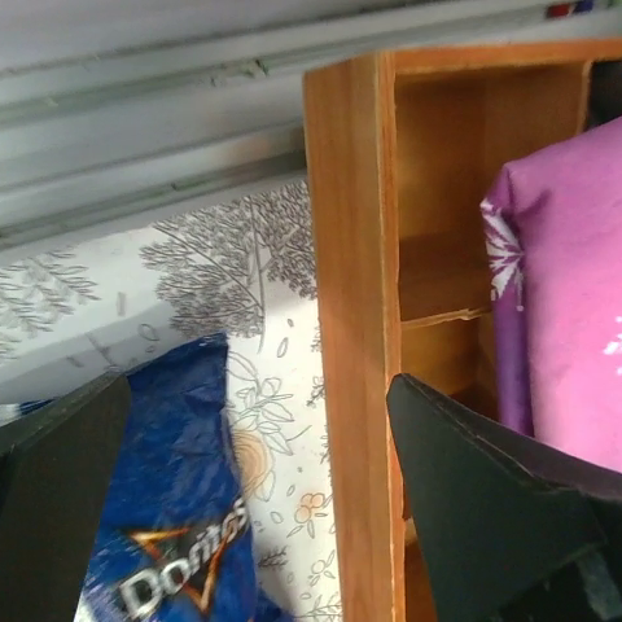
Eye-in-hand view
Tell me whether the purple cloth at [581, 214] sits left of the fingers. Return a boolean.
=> false
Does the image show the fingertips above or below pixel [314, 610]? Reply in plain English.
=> In the image, the fingertips are above pixel [314, 610].
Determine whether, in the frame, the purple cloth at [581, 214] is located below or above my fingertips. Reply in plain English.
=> The purple cloth at [581, 214] appears above the fingertips in the frame.
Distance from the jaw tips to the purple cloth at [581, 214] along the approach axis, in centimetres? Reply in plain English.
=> That'd be 3 cm.
